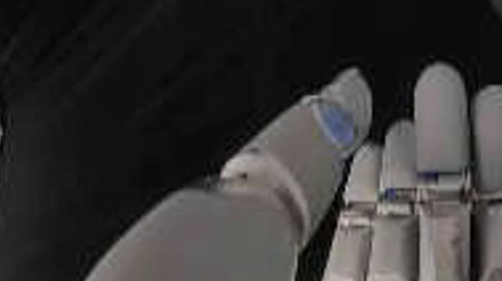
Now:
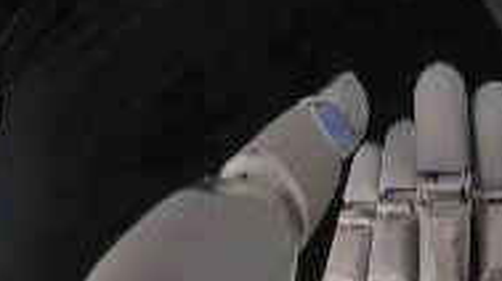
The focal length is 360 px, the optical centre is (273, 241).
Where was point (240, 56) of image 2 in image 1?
[241, 68]
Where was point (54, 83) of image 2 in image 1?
[56, 101]
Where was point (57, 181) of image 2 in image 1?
[61, 200]
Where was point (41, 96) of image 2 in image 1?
[43, 115]
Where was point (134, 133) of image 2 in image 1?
[136, 150]
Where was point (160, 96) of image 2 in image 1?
[162, 111]
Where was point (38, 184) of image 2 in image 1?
[42, 203]
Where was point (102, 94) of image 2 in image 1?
[104, 110]
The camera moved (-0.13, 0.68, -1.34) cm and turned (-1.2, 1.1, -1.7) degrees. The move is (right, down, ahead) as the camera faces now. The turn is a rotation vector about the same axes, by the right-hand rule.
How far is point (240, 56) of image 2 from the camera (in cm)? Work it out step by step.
In image 1: (241, 68)
Lens distortion: too large to triangulate
Depth: about 94.6 cm
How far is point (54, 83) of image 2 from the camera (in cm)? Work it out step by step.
In image 1: (56, 101)
Lens distortion: too large to triangulate
Depth: about 137.7 cm
